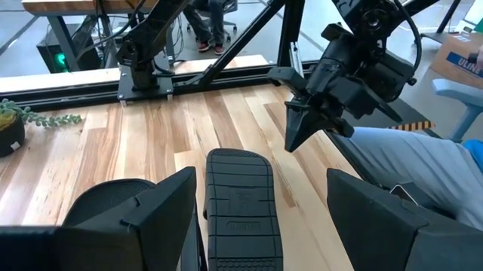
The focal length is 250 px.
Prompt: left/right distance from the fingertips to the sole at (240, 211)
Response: That's 1.5 cm to the left.

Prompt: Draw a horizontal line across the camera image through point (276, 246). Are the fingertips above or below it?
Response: In the camera image, the fingertips are above point (276, 246).

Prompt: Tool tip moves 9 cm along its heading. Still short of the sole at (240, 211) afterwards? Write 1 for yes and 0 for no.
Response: 1

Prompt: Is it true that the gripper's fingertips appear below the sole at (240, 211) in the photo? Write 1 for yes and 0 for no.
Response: 0.

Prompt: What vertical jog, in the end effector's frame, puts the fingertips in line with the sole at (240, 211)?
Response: About 16.0 cm down.

